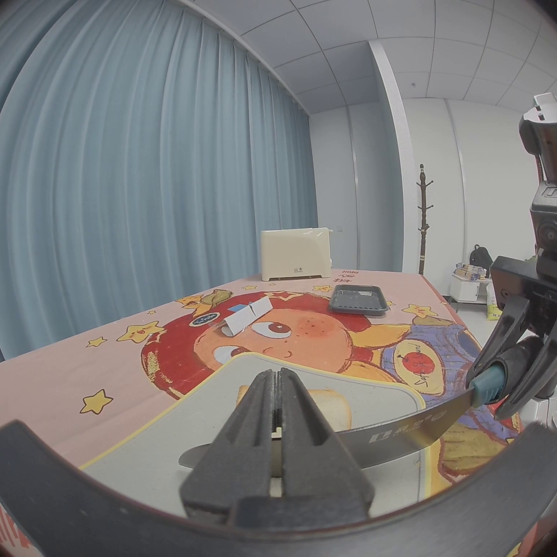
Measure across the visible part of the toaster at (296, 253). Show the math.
Actual span ≈ 21.2 cm
Opposite edges: (261, 255), (329, 252)
Span in the image = √((329 - 261)² + (255 - 252)²) = 68 px
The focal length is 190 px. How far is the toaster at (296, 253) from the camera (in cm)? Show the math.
Distance = focal length · actual span / span in the image = 190 · 21.2 / 68 = 59.2 cm
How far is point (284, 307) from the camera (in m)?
0.354
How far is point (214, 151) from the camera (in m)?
1.041
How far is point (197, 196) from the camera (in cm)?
96.3
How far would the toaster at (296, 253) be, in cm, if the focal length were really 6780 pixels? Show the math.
Distance = focal length · actual span / span in the image = 6780 · 21.2 / 68 = 2113.8 cm
